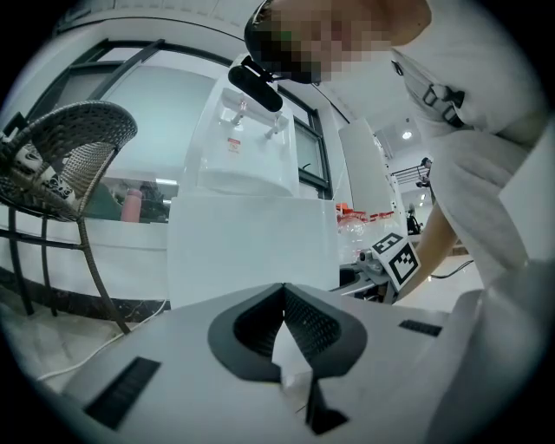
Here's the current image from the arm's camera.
Question: The spot at pixel (242, 133) — depth in cm?
Answer: 31 centimeters

Question: I'm trying to figure out how much farther back the spot at pixel (179, 146) is than the spot at pixel (382, 264). Any idea in cm?
Answer: 55 centimeters

Question: What's the as-the-crow-flies distance from the spot at pixel (382, 264) to the spot at pixel (179, 146) in cm?
Answer: 120 centimeters

Question: What's the distance from my viewpoint to the spot at pixel (371, 278) in cm?
Answer: 18 centimeters

Question: Compare the depth of the spot at pixel (313, 110) and the spot at pixel (372, 137). Which is farther?
Answer: the spot at pixel (313, 110)

Question: What's the as-the-crow-flies distance from the spot at pixel (372, 137) to the spot at pixel (313, 110) in cm?
Answer: 133 centimeters

Question: I want to know how far the spot at pixel (242, 133) is from the spot at pixel (162, 218). (Unit: cm)
Answer: 73 centimeters

